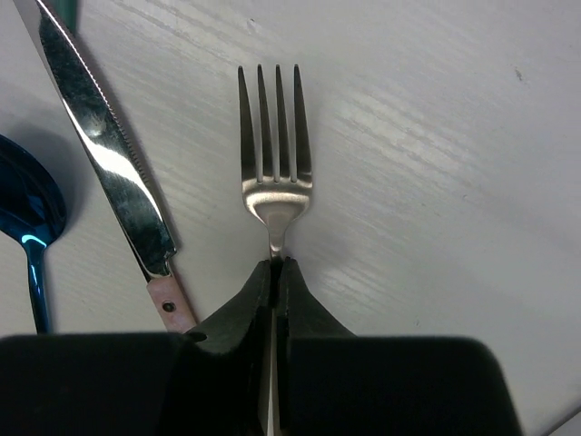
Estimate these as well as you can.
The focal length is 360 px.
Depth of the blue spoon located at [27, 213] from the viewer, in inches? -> 5.1 inches
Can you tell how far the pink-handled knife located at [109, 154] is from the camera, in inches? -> 5.1 inches
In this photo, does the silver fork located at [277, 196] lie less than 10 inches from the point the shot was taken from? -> yep
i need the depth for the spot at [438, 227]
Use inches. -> 5.7 inches
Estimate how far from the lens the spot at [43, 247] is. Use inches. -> 5.6 inches
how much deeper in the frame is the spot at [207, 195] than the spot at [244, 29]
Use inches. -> 0.8 inches
